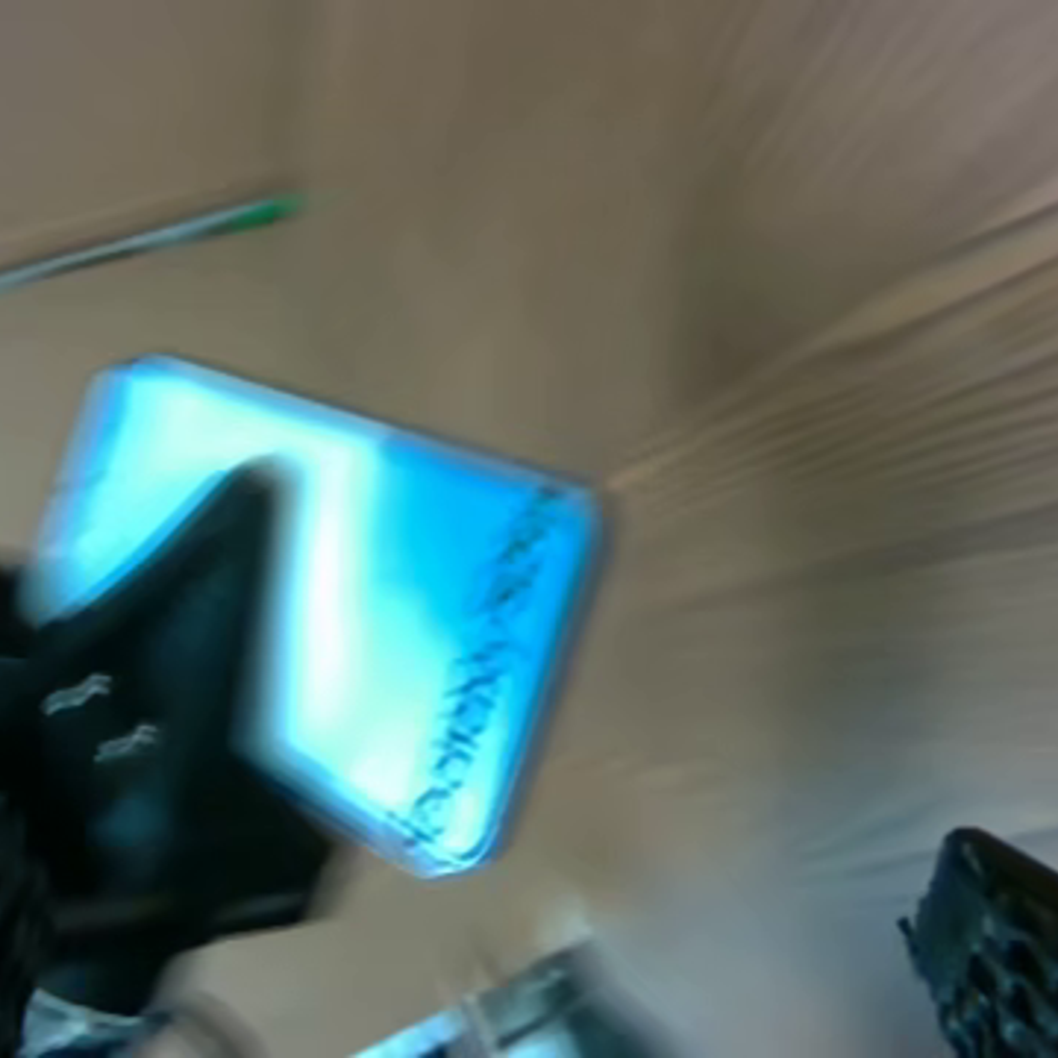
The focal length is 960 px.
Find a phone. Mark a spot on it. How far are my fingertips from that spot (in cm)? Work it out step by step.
Where the fingertips would meet: at (498, 874), depth ≈ 9.5 cm
Phone: at (433, 539), depth ≈ 18.6 cm
Ahead = object depth - fingertip depth = 18.6 - 9.5 = 9.1 cm
Right of the fingertips ≈ -1.3 cm
Down from the fingertips ≈ -3.2 cm
Distance = √(ahead² + right² + down²) = √(9.1² + (-1.3)² + (-3.2)²) = 9.7 cm
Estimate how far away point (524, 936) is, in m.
0.976
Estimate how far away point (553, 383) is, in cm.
56.6
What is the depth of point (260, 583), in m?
0.201
